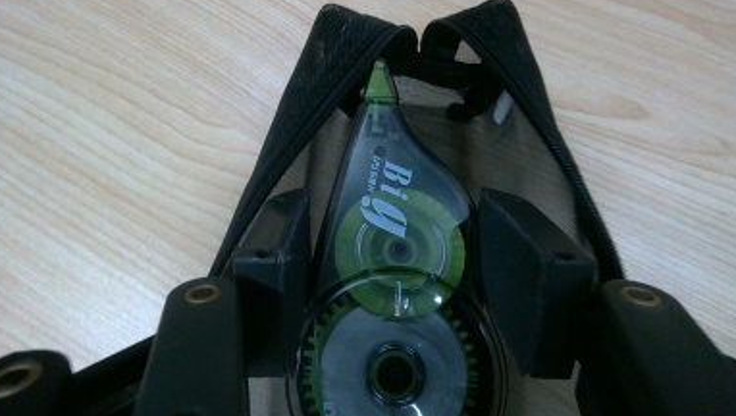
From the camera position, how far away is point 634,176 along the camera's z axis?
17.5cm

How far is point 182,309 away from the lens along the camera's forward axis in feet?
0.208

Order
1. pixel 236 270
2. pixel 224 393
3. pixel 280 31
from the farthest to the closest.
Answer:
pixel 280 31 > pixel 236 270 > pixel 224 393

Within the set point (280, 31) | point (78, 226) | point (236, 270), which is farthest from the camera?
point (280, 31)

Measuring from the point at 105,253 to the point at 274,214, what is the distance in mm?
127

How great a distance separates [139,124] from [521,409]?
0.659 feet

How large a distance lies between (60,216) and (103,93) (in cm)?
6.3

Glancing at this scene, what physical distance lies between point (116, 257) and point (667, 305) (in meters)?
0.187

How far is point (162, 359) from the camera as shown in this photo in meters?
0.053

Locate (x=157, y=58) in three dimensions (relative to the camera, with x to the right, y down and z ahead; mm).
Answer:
(-105, -74, 202)

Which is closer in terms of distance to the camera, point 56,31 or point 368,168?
point 368,168

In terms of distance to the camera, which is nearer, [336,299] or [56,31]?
[336,299]

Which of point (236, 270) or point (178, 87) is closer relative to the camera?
point (236, 270)

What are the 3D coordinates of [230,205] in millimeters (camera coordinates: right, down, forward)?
(-59, -1, 178)

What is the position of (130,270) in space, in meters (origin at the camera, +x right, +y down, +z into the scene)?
(-0.100, 0.026, 0.172)

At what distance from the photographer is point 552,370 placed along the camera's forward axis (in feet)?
0.249

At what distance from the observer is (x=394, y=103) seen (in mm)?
95

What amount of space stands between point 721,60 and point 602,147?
0.070 m

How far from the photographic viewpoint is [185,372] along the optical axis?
5.1 cm

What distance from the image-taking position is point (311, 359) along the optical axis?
0.080 m

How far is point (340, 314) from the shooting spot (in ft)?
0.262

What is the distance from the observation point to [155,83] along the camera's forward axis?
198mm

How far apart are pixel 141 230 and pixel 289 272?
13.1 cm
